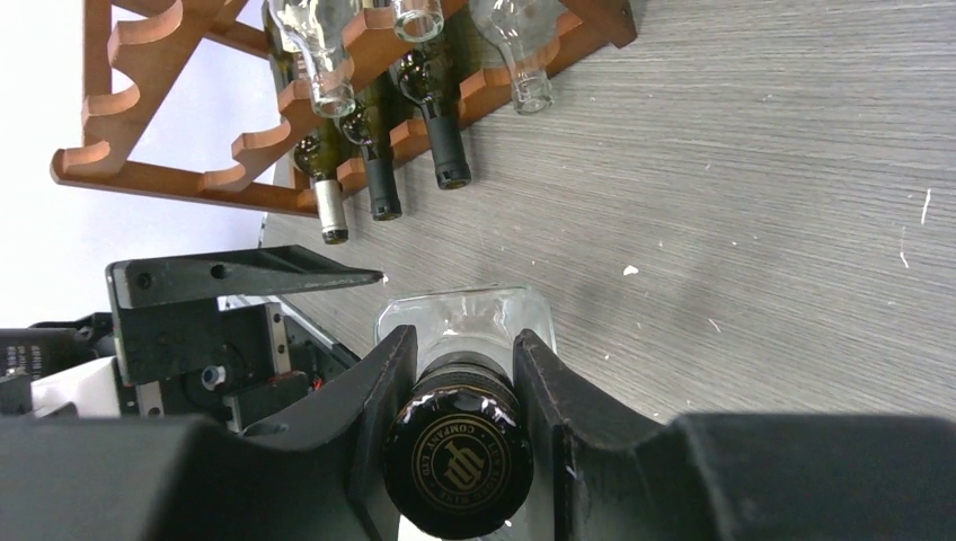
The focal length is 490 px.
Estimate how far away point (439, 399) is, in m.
0.091
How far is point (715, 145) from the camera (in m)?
0.300
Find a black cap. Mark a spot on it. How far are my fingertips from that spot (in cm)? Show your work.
Where the fingertips would meet: at (462, 335), depth: about 14.9 cm
Black cap: at (456, 453), depth: about 9.0 cm
Forward = object depth - fingertip depth = 9.0 - 14.9 = -5.9 cm
Right of the fingertips: about 0.0 cm
Down from the fingertips: about 1.5 cm
Straight-line distance = sqrt(forward^2 + right^2 + down^2) = sqrt((-5.9)^2 + 0.0^2 + 1.5^2) = 6.1 cm
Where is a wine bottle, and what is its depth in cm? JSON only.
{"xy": [320, 151], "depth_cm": 54.1}
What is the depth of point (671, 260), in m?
0.317
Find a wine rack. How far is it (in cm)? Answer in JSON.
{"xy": [124, 47], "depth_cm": 28.9}
